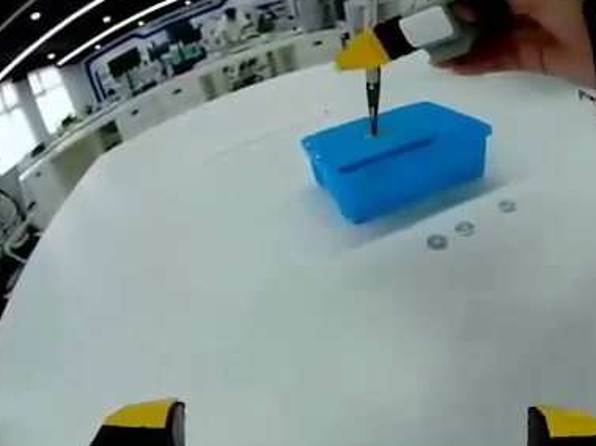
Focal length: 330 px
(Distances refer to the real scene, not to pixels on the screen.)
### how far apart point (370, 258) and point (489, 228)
approximately 4.1 in

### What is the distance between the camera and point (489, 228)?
approximately 9.5 in

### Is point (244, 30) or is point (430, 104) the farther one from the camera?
point (244, 30)

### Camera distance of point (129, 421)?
approximately 3.1 in

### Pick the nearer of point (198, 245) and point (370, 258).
point (370, 258)

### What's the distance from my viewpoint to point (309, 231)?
approximately 12.1 in

